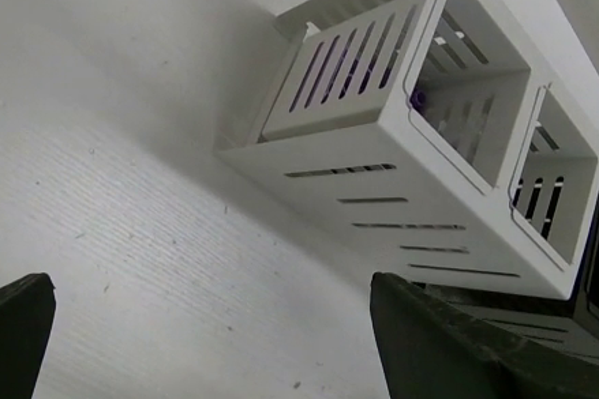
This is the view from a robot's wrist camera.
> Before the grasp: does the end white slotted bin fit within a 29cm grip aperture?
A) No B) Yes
B)
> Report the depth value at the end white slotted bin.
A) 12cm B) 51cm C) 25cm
C)
